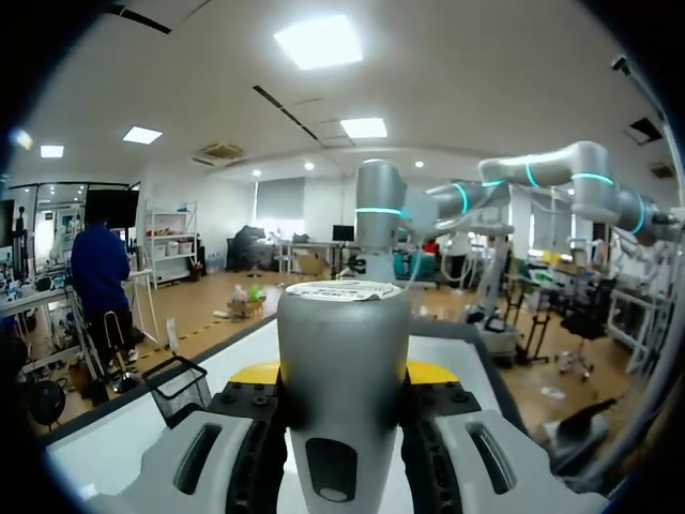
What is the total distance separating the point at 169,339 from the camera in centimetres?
147.0

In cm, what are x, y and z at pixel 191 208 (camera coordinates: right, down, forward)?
(-344.9, -125.0, 399.9)

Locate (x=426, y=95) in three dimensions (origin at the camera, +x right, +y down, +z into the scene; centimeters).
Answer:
(86.4, -187.0, 187.7)

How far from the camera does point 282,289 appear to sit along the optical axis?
389.9cm

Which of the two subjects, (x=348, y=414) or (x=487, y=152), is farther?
(x=487, y=152)

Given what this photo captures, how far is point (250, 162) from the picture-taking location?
4.131 meters

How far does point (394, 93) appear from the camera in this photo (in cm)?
194.2

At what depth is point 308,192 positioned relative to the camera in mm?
5148

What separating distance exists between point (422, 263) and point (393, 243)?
1178 mm

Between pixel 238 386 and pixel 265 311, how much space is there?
9.832 ft

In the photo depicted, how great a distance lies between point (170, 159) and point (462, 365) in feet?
17.286

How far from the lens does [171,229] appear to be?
11.851ft

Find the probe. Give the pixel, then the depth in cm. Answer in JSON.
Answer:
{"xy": [345, 397], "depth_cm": 6.7}

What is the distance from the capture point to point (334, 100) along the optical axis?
2155mm

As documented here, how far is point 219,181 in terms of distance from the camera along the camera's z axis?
4598 millimetres

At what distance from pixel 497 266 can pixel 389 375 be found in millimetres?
2276

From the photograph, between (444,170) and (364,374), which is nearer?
(364,374)

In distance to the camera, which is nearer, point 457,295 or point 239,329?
point 239,329
